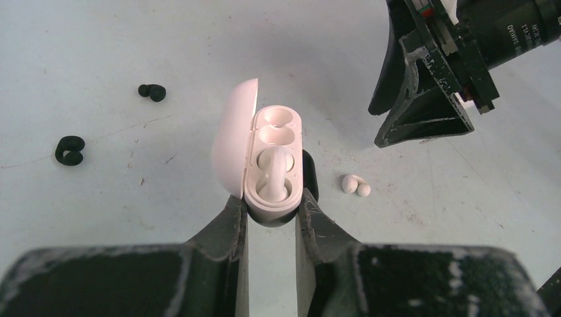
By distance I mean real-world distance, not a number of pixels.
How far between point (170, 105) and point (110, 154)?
0.249 feet

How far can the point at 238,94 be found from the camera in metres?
0.132

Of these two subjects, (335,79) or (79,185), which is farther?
(335,79)

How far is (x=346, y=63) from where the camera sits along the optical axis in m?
0.388

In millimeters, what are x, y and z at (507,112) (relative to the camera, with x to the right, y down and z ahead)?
(313, -65, 391)

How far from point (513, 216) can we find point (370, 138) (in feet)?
0.550

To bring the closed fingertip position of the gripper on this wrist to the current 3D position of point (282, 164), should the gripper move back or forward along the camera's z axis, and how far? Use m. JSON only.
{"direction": "back", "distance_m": 0.031}

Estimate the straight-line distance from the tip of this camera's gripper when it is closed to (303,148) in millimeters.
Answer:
152

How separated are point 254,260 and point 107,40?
362 mm

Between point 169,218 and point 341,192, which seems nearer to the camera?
point 169,218

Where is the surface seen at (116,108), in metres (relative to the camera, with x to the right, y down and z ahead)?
(-0.166, -0.051, 0.283)

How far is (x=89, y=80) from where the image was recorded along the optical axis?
29.6cm

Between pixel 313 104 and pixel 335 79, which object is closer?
pixel 313 104

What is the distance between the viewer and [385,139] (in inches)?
10.37

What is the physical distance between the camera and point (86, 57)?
0.313 m

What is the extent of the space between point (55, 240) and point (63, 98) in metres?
0.147

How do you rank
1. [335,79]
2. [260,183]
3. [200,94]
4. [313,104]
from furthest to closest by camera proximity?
[335,79]
[313,104]
[200,94]
[260,183]

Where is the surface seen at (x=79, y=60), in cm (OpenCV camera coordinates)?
(-22.3, -10.9, 30.9)

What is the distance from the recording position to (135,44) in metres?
0.337

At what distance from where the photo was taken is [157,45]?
0.342 m

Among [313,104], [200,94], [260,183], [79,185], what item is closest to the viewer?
[260,183]

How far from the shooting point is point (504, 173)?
327mm

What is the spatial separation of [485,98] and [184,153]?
0.823 feet

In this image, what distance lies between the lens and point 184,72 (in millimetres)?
326

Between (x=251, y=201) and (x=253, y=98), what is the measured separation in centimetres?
4.9

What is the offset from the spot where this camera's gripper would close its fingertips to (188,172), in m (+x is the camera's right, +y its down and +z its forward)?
(-0.083, -0.005, 0.109)

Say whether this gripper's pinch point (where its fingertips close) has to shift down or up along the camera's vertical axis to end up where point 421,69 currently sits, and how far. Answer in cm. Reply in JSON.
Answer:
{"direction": "up", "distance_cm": 8.0}
